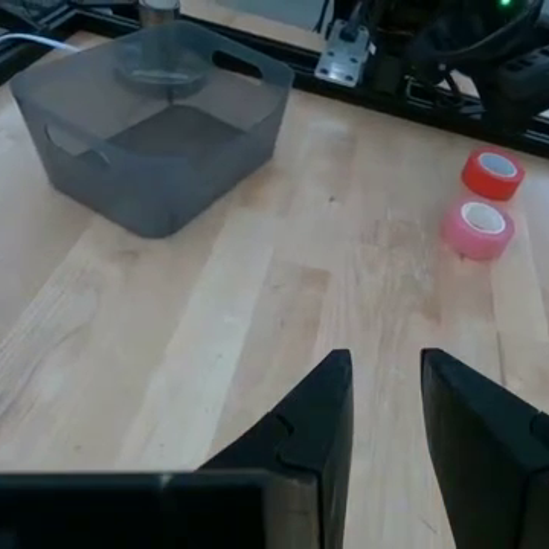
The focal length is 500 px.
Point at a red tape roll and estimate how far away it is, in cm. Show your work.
Position in the image: (491, 170)
Endpoints: (467, 159), (515, 188)
Size in pixels = √((515 - 467)² + (188 - 159)²) = 56 px
Physical size ≈ 5.8 cm
Distance = focal length × physical size / size in pixels = 500 × 5.8 / 56 = 51.8 cm
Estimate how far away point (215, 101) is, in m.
0.502
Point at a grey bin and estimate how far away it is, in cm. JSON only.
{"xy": [153, 124], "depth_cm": 47.2}
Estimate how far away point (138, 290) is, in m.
0.344
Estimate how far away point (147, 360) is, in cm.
31.0
